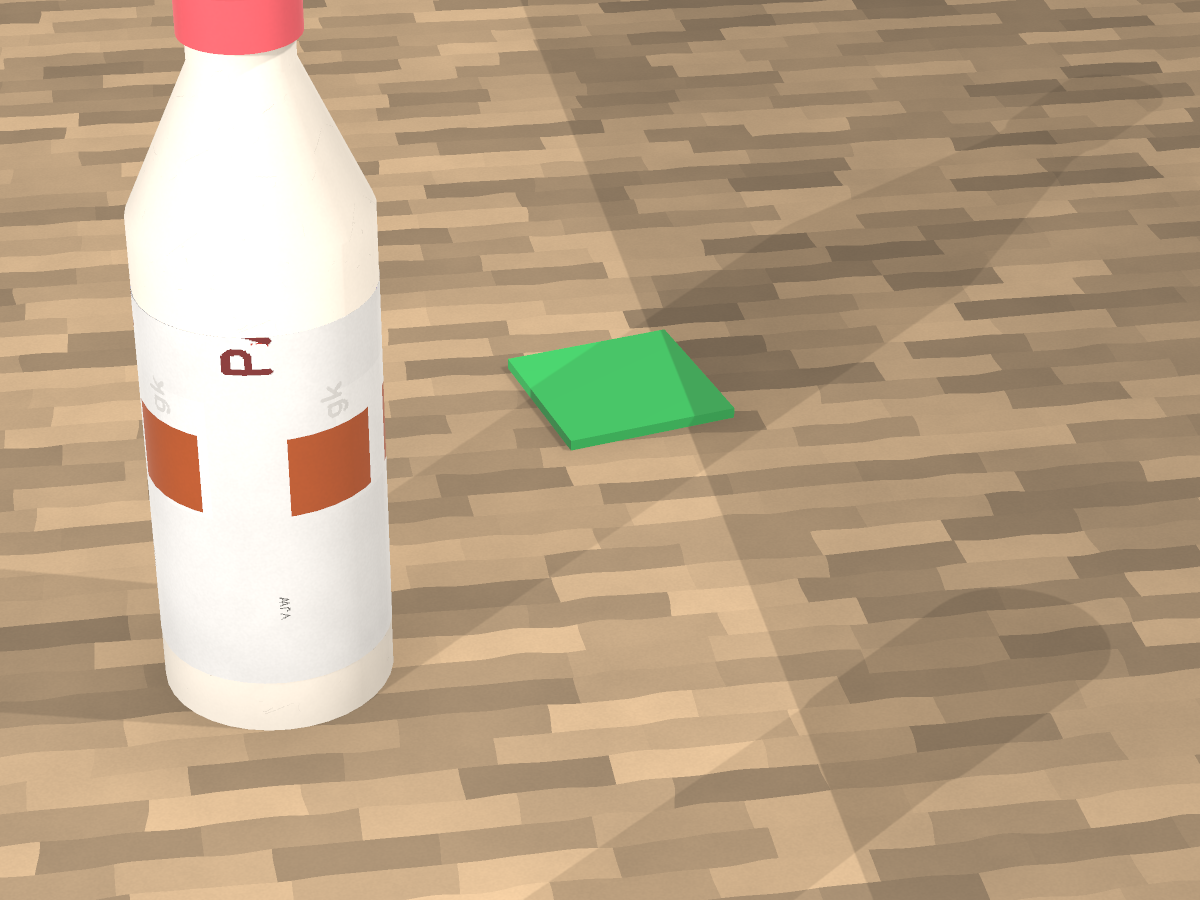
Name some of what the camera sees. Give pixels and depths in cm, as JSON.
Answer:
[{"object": "tile", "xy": [619, 389], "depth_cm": 83.2}]

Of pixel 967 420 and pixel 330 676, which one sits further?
pixel 967 420

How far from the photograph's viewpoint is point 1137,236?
935 millimetres

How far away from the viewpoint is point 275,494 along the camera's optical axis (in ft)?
2.13

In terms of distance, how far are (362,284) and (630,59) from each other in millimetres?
448

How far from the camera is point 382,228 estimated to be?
3.066 ft

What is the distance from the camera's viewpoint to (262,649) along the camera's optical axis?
67.3cm

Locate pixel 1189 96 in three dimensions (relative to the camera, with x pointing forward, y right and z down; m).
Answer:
(1.040, 0.231, -0.138)

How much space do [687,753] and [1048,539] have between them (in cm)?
14.8

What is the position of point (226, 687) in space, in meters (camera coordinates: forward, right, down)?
(0.682, -0.096, 0.061)

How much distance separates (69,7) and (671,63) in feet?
0.84

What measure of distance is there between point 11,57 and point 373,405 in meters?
0.46

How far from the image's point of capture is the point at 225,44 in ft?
1.98

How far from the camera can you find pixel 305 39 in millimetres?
1080

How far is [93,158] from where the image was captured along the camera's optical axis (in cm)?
98.1

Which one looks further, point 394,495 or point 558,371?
point 558,371

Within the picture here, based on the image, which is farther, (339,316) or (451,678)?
(451,678)

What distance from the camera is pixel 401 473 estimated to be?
79.5cm
